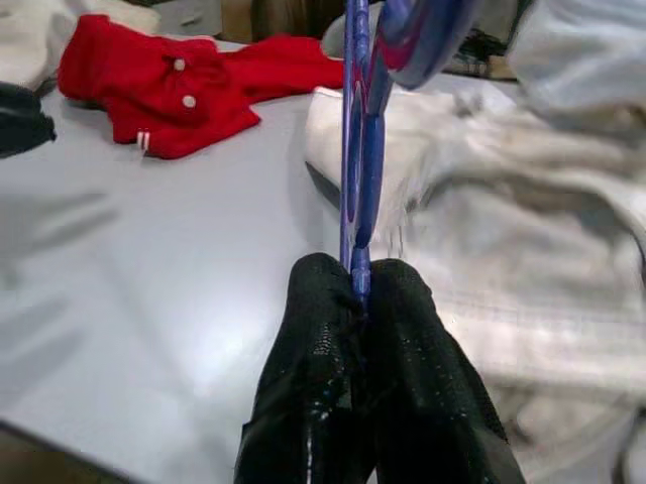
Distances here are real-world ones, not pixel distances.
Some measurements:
point-to-point distance the spot at pixel (529, 55)–the spot at pixel (207, 365): 0.31 m.
the spot at pixel (207, 365) distance from viewpoint: 0.22 m.
the spot at pixel (101, 253) camera range: 0.29 m.
